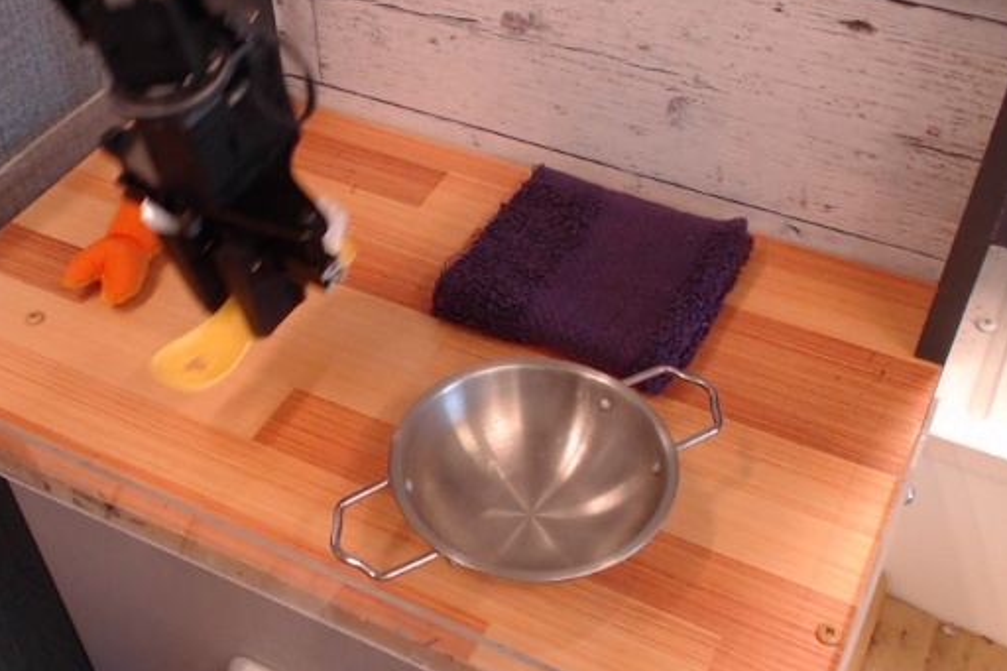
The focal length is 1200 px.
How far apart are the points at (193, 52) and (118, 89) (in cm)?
2.9
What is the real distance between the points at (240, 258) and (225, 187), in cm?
2.5
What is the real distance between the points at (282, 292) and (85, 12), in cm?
13.0
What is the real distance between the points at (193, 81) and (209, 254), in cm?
9.2
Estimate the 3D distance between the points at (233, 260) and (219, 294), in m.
0.049
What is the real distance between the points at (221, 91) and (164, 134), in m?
0.026
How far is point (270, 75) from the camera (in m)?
0.399
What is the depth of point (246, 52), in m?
0.385
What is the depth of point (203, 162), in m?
0.388
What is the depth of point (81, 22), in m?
0.363
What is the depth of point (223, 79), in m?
0.374
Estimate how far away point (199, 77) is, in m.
0.369
